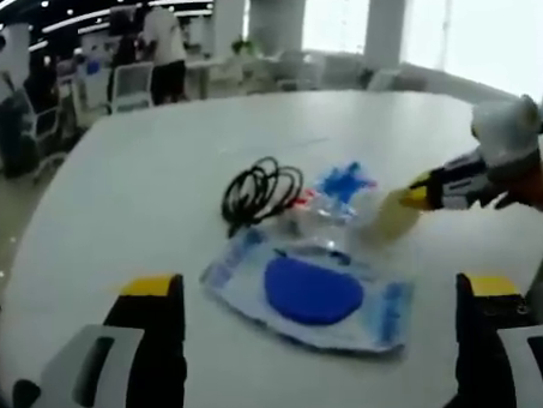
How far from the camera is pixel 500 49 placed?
3.856 ft

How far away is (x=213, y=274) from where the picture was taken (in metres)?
0.27

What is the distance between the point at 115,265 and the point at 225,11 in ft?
19.45

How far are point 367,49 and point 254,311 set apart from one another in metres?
3.42

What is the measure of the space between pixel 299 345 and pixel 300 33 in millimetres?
4974

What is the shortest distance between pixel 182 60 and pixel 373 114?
2.25m

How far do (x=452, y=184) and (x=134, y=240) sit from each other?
1.359ft

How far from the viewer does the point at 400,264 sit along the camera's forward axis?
0.28 metres

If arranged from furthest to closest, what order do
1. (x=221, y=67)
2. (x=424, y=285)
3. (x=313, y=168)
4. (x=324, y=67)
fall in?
(x=221, y=67)
(x=324, y=67)
(x=313, y=168)
(x=424, y=285)

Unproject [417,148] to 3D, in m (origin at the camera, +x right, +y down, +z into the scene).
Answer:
(0.393, -0.145, 0.594)

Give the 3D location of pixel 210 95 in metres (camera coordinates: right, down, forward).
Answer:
(-0.764, -1.243, 2.765)

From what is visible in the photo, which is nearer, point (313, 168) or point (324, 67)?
point (313, 168)

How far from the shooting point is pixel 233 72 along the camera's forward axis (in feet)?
8.88

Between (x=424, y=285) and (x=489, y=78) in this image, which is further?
(x=489, y=78)

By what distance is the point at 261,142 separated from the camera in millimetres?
613

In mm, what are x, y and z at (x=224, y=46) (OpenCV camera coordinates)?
(-1181, -3396, 4804)

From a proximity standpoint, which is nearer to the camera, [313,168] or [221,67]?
[313,168]

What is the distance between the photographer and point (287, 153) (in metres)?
0.56

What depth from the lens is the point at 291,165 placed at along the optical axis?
1.671ft

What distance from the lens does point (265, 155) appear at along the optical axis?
547mm

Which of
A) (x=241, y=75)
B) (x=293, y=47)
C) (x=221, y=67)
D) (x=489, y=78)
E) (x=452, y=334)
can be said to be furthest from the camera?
(x=293, y=47)

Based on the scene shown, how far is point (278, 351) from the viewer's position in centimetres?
20.9

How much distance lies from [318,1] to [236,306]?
4.63 metres
